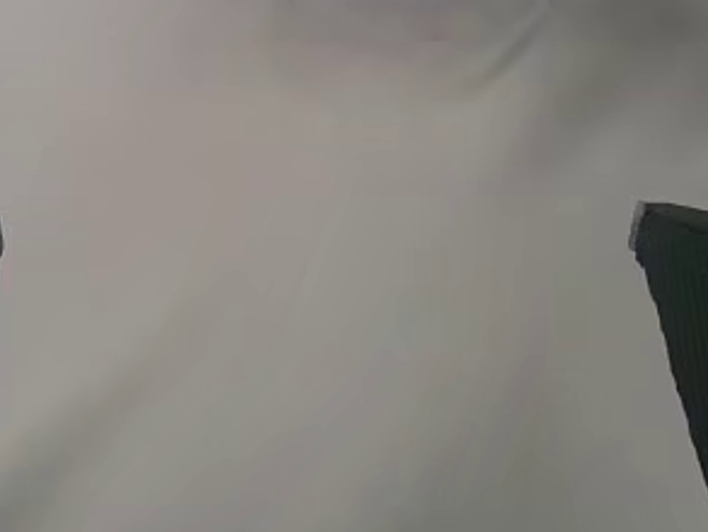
Prompt: How much distance lies between the point at x=291, y=76 and the point at x=254, y=1, point to point, in centimeters? Leave out the unit.
Response: 3.1

Prompt: How much distance lies between the point at x=542, y=66 and the point at x=694, y=143, point to point, in centimeters? Leave out the unit.
Response: 4.2

Prompt: How much distance lies between the point at x=479, y=172 and the point at x=411, y=78, point to point, in centimeters? Leave out the unit.
Response: 3.4

Prompt: Give me the depth of the point at x=479, y=172. Use centimeters. Leave out the unit.
Response: 22.7

Prompt: Where along the depth axis is the point at x=571, y=177, counting from the camera, in centimeters? Leave out the unit.
Response: 22.8

